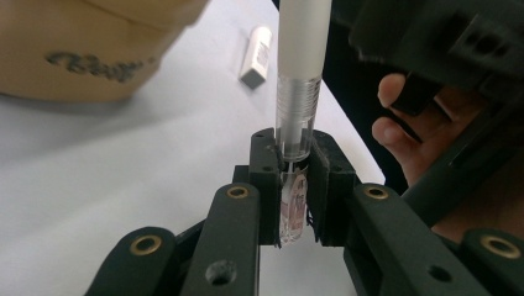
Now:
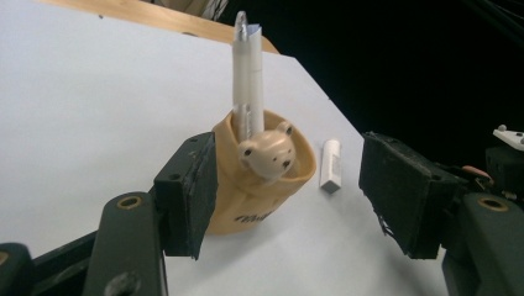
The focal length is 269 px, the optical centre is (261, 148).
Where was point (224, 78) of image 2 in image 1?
out of view
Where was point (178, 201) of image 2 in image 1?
on the gripper
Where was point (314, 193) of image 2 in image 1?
[231, 84]
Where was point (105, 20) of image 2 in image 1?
out of view
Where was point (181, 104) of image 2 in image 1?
out of view
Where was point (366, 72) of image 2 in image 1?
out of view
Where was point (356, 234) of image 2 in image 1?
hidden
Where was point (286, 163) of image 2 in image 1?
out of view
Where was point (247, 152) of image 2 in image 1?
out of view
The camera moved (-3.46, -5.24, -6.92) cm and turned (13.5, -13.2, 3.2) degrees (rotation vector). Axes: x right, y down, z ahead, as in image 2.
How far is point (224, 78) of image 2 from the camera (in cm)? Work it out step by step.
Match in image 1: out of view, so can't triangulate
Depth by eye: about 36.4 cm
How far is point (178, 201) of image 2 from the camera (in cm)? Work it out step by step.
Match in image 1: it moves with the camera, so can't triangulate
Depth by eye: about 7.0 cm
